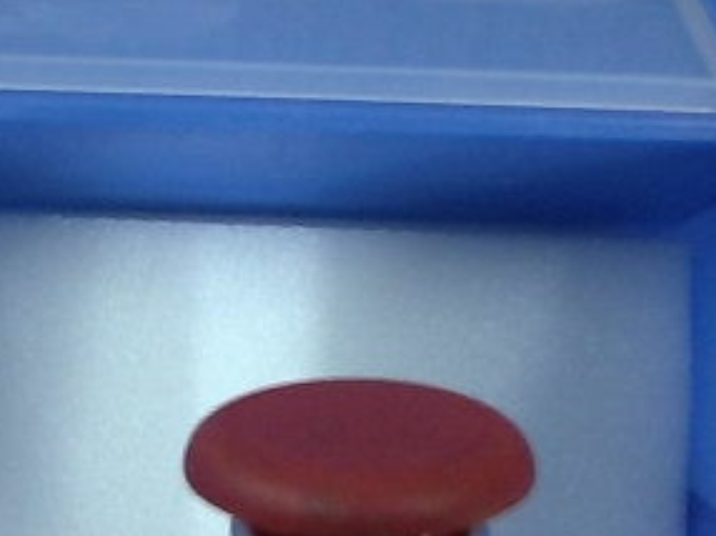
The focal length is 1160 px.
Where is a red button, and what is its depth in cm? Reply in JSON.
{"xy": [351, 472], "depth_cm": 13.6}
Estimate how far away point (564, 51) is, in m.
0.197
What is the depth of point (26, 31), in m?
0.195
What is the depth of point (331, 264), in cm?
23.3
